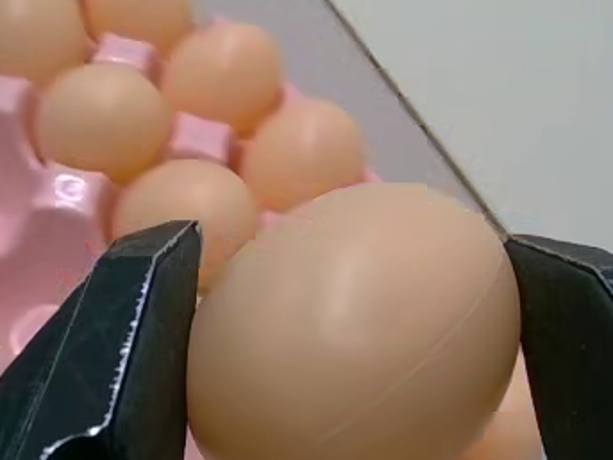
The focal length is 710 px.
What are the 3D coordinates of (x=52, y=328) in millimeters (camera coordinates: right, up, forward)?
(-25, -10, 71)

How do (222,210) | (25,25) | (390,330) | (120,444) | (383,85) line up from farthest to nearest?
(383,85) → (25,25) → (222,210) → (390,330) → (120,444)

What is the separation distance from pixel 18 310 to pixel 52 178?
0.038 metres

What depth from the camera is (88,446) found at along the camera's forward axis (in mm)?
61

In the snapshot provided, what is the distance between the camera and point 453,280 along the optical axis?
89 millimetres

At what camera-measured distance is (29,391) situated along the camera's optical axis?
6.4 centimetres

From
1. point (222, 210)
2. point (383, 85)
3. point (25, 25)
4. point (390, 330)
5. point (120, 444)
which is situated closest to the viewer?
point (120, 444)

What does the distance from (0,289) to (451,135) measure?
0.194 metres

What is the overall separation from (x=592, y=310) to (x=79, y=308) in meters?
0.055

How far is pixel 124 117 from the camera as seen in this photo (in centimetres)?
20.5

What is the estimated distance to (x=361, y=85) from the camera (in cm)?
30.9

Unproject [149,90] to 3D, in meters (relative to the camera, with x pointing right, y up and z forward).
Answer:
(-0.048, 0.043, 0.213)

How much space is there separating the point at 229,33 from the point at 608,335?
0.194 metres

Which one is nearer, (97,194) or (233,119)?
(97,194)

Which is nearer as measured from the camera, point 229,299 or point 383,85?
point 229,299

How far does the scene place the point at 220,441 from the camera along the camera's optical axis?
86mm

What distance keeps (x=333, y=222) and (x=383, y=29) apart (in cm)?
26.4

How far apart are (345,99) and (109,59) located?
105 mm

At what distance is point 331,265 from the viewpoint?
0.088m

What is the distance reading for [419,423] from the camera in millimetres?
85

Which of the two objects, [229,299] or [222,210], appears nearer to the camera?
[229,299]

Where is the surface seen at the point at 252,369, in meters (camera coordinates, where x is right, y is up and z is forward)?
(-0.006, -0.016, 0.083)

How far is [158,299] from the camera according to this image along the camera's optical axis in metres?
0.078
